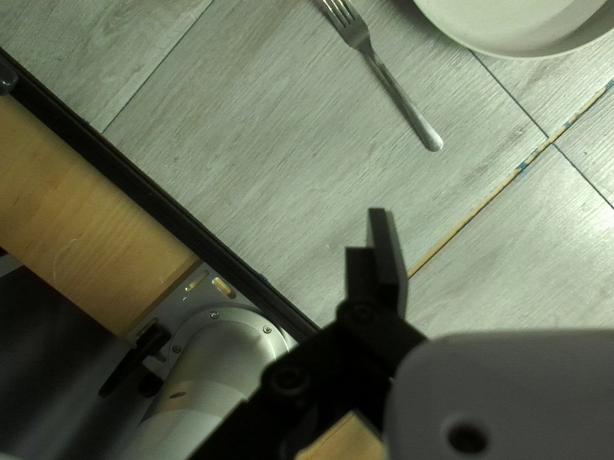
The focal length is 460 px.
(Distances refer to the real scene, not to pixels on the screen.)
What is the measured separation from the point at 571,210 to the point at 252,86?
0.330 metres

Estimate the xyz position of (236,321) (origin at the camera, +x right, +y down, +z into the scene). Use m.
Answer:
(-0.067, 0.088, 0.447)

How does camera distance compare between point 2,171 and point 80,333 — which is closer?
point 2,171

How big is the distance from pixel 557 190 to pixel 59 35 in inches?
19.01

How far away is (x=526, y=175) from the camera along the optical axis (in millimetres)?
432

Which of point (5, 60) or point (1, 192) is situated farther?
point (1, 192)

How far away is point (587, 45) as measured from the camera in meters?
0.380

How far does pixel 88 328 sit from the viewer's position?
0.800 metres

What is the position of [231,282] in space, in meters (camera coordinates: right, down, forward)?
(-0.074, 0.052, 0.461)

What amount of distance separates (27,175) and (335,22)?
1.071ft

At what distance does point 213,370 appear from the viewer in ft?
1.210

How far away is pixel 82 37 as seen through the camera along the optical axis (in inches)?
16.66

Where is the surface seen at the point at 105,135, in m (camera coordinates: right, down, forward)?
(-0.188, -0.089, 0.445)

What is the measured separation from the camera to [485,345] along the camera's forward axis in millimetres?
76

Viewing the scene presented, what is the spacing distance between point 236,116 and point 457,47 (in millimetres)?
212

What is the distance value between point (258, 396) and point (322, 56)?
0.373 m

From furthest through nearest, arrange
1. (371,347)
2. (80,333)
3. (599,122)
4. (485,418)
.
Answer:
1. (80,333)
2. (599,122)
3. (371,347)
4. (485,418)

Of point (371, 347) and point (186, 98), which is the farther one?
point (186, 98)

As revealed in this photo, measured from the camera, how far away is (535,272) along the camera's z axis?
456 mm

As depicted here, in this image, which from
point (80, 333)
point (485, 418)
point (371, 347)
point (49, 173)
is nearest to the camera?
point (485, 418)

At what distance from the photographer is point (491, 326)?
0.473 metres

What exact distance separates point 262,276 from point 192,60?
215mm

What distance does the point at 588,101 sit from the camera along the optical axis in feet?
1.351
